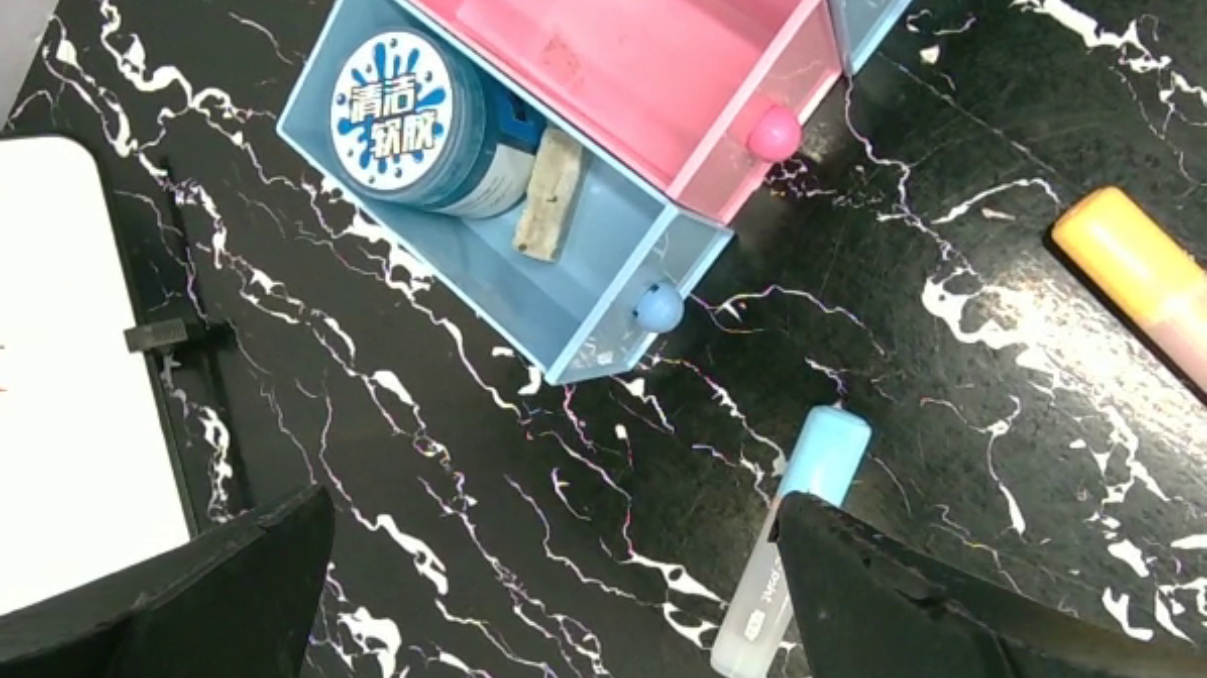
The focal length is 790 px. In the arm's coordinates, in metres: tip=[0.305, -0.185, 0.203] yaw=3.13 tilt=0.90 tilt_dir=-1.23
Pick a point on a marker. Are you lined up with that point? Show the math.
Marker: pixel (832, 444)
Going straight down, the gripper lands at: (743, 437)
Gap right in the image ~ 0.037 m
Gap up in the image ~ 0.000 m
Image right, in the arm's axes = (cos(yaw), sin(yaw)) = (cos(3.13), sin(3.13)) = (-1.000, 0.012)
Image up, in the arm's axes = (-sin(yaw), cos(yaw)) = (-0.012, -1.000)
Move = gap right * image right + gap up * image up = 0.037 * (-1.000, 0.012) + 0.000 * (-0.012, -1.000) = (-0.037, 0.000) m
New position = tip + move = (0.305, -0.185) + (-0.037, 0.000) = (0.268, -0.185) m
Length of the move = sqrt((-0.037)**2 + 0.000**2) = 0.037 m
Lined up (within 0.02 m)? 0.037 >= 0.02, so no
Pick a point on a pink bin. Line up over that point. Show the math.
Pink bin: pixel (667, 41)
Going straight down, the gripper lands at: (743, 437)
Gap right in the image ~ -0.033 m
Gap up in the image ~ 0.164 m
Image right, in the arm's axes = (cos(yaw), sin(yaw)) = (cos(3.13), sin(3.13)) = (-1.000, 0.012)
Image up, in the arm's axes = (-sin(yaw), cos(yaw)) = (-0.012, -1.000)
Move = gap right * image right + gap up * image up = -0.033 * (-1.000, 0.012) + 0.164 * (-0.012, -1.000) = (0.031, -0.164) m
New position = tip + move = (0.305, -0.185) + (0.031, -0.164) = (0.336, -0.349) m
Length of the move = sqrt(0.031**2 + (-0.164)**2) = 0.167 m
Already lined up (within 0.02 m)? 0.167 >= 0.02, so no
